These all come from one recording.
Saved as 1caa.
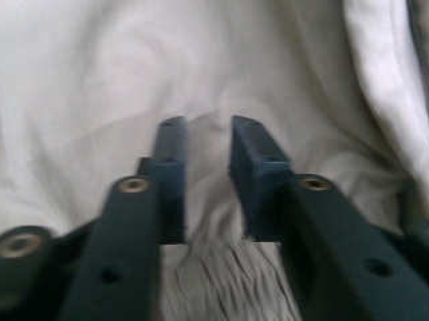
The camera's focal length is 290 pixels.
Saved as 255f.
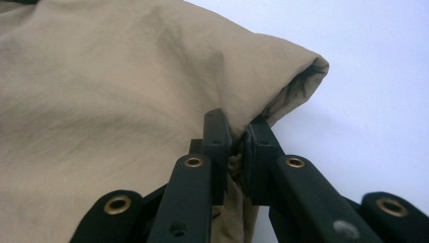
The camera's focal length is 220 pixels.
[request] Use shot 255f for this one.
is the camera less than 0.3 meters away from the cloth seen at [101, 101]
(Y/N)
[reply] Y
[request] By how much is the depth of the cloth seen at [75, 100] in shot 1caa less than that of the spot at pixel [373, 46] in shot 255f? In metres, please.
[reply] 0.067
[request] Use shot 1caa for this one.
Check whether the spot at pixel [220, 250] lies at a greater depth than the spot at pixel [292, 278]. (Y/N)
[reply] Y
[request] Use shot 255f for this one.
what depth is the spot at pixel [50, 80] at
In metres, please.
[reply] 0.167
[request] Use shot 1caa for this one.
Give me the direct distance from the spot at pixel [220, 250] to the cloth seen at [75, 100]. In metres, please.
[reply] 0.100
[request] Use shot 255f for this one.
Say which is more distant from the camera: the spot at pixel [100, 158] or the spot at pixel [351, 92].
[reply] spot at pixel [351, 92]
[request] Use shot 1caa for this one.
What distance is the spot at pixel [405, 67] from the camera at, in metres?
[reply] 0.131
